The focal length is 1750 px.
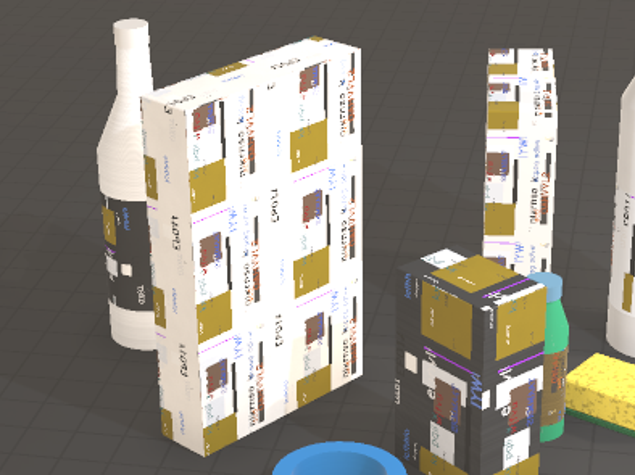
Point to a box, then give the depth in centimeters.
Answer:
(255, 239), 140.9 centimeters

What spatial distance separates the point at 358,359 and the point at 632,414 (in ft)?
0.816

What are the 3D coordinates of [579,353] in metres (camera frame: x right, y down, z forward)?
(0.237, 0.105, 1.593)

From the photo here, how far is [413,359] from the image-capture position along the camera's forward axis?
138.0 cm

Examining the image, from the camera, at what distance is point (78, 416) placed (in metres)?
1.505

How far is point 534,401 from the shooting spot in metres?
1.367

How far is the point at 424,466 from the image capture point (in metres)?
1.408

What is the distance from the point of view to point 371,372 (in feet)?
5.140

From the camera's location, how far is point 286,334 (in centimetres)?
147.0

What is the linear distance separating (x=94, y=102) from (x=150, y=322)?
0.682 meters

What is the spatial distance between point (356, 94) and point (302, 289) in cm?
16.9

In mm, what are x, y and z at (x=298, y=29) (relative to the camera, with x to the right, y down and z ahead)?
(-26, -292, 2473)

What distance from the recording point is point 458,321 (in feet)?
4.337

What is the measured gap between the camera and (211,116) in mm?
1334

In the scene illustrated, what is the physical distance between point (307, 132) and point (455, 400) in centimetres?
24.8
